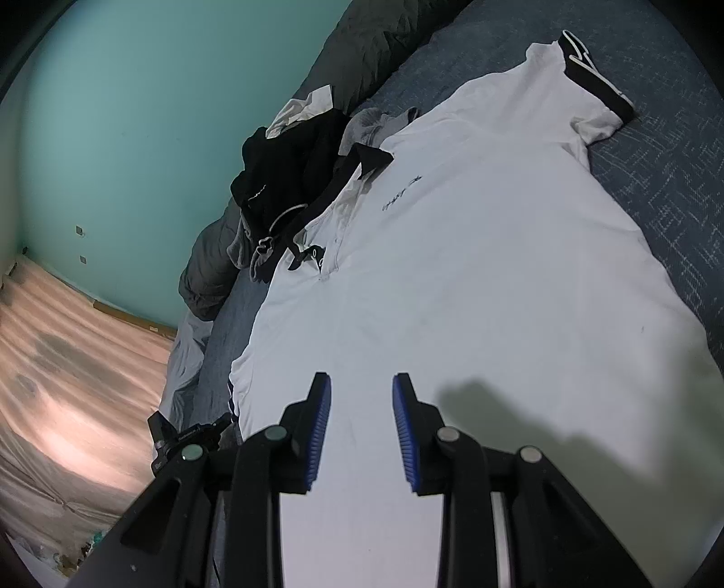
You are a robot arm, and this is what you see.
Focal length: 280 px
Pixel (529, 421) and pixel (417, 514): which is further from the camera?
pixel (417, 514)

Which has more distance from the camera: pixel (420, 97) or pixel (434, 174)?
pixel (420, 97)

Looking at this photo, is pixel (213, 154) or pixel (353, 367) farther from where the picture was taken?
pixel (213, 154)

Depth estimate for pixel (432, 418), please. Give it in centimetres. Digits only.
8.8

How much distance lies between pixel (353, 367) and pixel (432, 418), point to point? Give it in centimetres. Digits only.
13.4

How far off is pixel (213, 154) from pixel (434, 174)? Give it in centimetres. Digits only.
115.3

